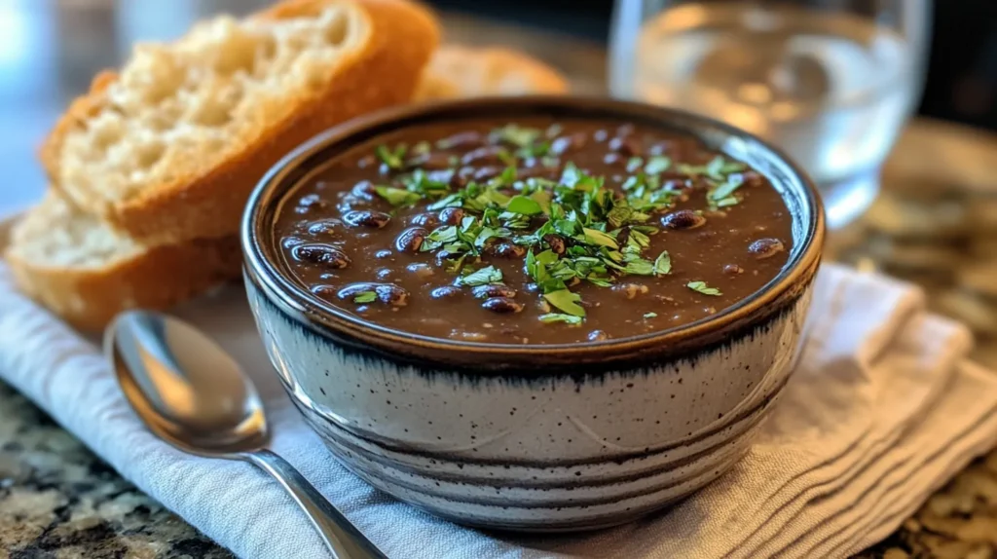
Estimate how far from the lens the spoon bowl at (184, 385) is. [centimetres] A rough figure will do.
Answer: It's about 43 centimetres away.
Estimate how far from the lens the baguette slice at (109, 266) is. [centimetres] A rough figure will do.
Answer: It's about 46 centimetres away.
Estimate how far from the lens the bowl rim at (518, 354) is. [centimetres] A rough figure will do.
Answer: It's about 33 centimetres away.
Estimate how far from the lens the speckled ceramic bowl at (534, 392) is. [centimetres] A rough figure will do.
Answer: It's about 34 centimetres away.
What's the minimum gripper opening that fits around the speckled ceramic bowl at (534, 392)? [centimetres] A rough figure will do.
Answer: It measures about 11 centimetres.
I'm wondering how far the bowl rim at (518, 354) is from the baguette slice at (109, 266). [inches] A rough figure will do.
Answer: About 7 inches, straight-line.
